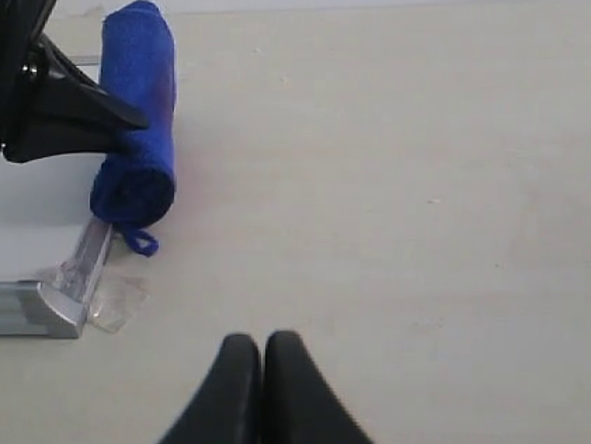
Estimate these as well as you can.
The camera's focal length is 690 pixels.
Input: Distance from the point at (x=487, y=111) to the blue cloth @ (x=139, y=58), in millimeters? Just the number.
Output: 246
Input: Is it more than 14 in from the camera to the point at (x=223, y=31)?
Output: Yes.
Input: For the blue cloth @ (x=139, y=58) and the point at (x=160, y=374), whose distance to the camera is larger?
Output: blue cloth @ (x=139, y=58)
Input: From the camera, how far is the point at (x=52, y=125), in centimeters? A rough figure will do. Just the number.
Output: 34
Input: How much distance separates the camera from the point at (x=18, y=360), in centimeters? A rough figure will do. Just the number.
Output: 34
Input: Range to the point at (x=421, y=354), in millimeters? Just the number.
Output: 335
